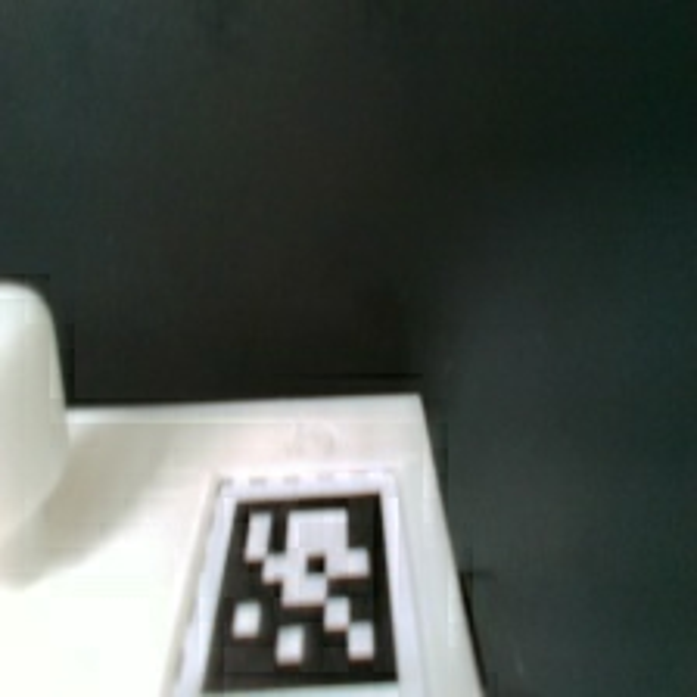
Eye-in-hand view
camera-to-spot at column 318, row 35 distance:
8.8 centimeters
range to the spot at column 200, row 396:
10.1 centimeters
the spot at column 524, row 138 observed depth:
9.3 centimeters
the spot at column 365, row 266 depth value:
9.7 centimeters
